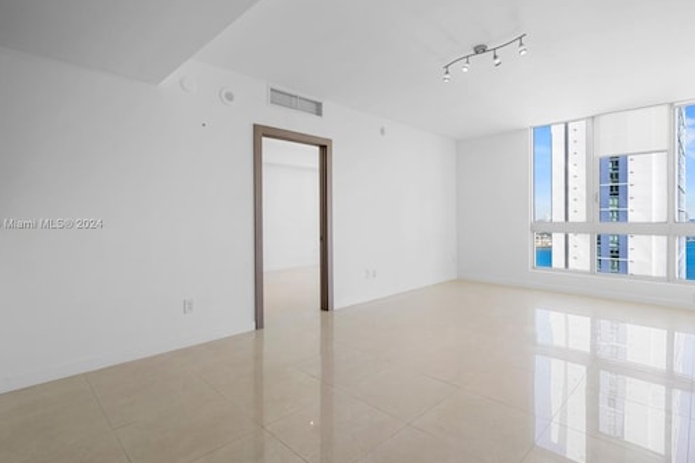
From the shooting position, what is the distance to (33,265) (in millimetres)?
2716

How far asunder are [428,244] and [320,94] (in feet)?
10.9

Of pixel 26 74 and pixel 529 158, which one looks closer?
pixel 26 74

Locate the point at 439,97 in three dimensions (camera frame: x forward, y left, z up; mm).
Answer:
(4334, -1216, 1739)

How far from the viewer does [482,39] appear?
282cm

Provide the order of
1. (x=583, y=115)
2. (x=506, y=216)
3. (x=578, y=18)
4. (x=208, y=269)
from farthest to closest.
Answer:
(x=506, y=216) > (x=583, y=115) > (x=208, y=269) > (x=578, y=18)

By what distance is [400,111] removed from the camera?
4.99m

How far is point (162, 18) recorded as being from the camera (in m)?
2.05

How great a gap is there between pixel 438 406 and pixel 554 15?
2.95 metres

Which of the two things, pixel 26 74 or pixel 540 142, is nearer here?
pixel 26 74

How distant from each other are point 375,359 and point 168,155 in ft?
8.77

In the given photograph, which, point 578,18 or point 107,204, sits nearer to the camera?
point 578,18

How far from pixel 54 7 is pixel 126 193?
57.5 inches

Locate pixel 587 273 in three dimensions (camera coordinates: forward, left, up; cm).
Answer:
(533, -393, -68)

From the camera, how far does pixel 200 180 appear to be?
3.50 metres

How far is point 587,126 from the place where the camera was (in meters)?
5.23

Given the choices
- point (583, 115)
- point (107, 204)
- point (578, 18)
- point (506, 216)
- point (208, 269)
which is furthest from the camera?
point (506, 216)

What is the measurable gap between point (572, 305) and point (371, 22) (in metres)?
4.46

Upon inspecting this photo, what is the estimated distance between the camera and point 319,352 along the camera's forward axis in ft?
10.6

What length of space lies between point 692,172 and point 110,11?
6.59m

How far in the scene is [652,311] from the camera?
14.0 ft

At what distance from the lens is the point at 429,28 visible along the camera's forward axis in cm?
269

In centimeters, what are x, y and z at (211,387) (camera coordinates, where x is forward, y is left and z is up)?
(261, 98, -114)
